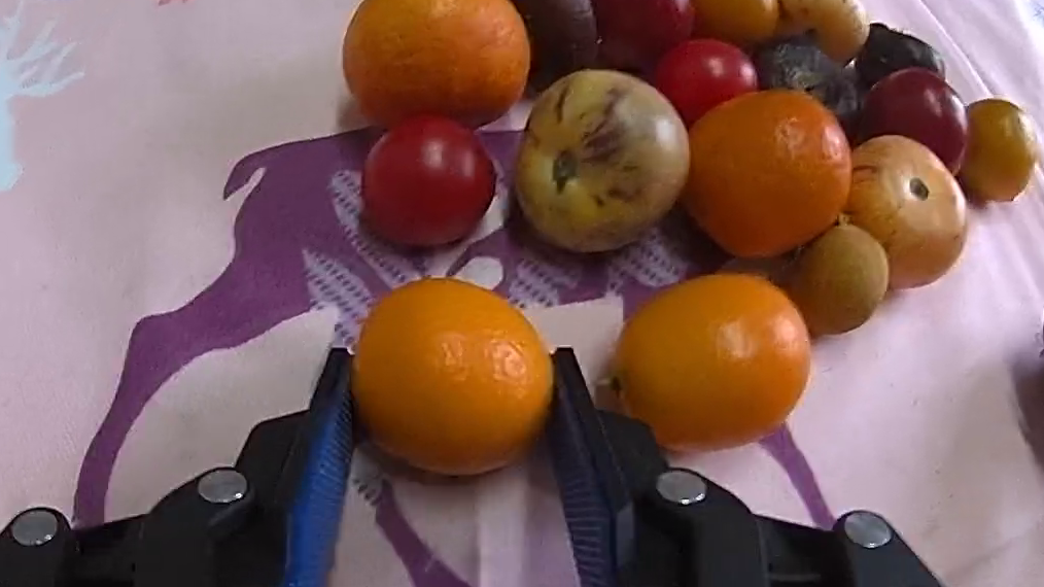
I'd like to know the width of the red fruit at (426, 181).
0.029 m
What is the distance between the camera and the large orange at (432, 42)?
0.141 m
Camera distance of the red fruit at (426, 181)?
0.136 m
